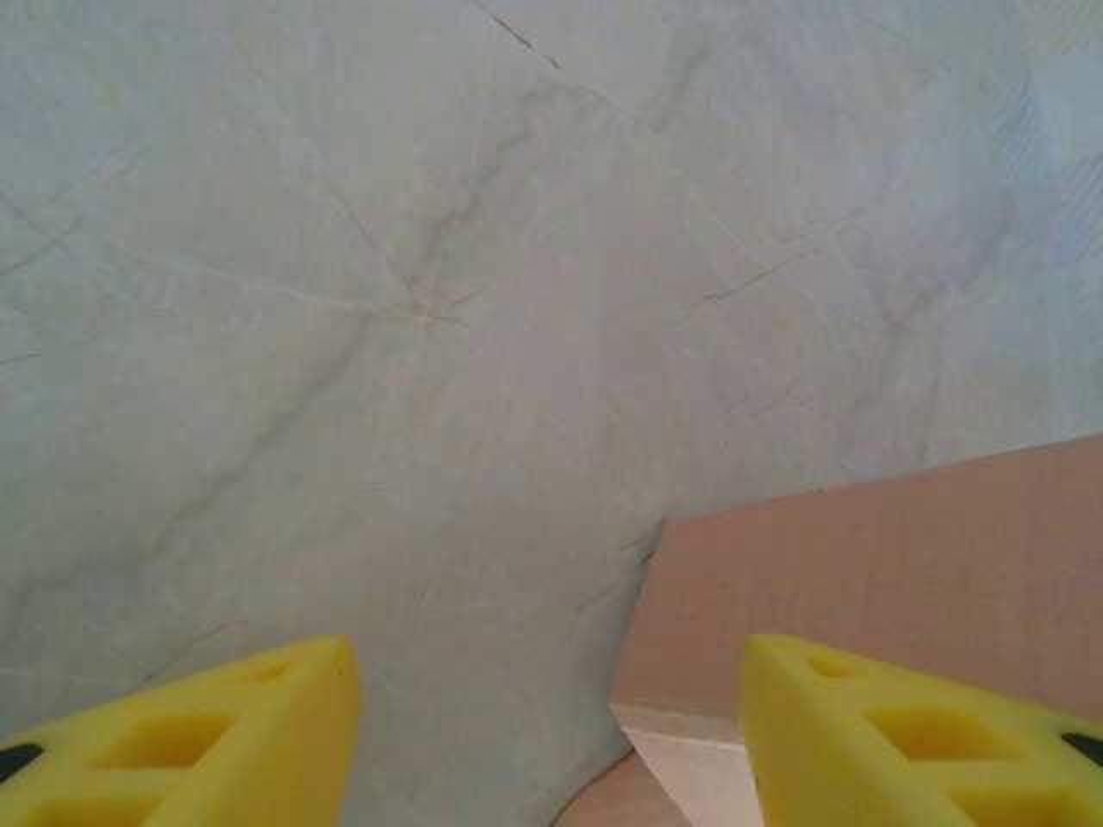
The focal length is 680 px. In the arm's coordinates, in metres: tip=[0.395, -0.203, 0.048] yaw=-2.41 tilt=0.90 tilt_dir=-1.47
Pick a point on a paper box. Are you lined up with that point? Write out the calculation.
Paper box: at (897, 552)
Spot straight below the gripper: (446, 653)
Error right in the picture ≈ 0.049 m
Error up in the picture ≈ 0.015 m
Picture right, in the arm's axes = (cos(yaw), sin(yaw)) = (cos(-2.41), sin(-2.41)) = (-0.744, -0.668)
Picture up, in the arm's axes = (-sin(yaw), cos(yaw)) = (0.668, -0.744)
Move = error right × picture right + error up × picture up = 0.049 × (-0.744, -0.668) + 0.015 × (0.668, -0.744) = (-0.026, -0.044) m
Goal = tip + move = (0.395, -0.203) + (-0.026, -0.044) = (0.369, -0.247) m
Distance to move = √((-0.026)² + (-0.044)²) = 0.051 m
Lined up (within 0.02 m)? 0.051 ≥ 0.02, so no
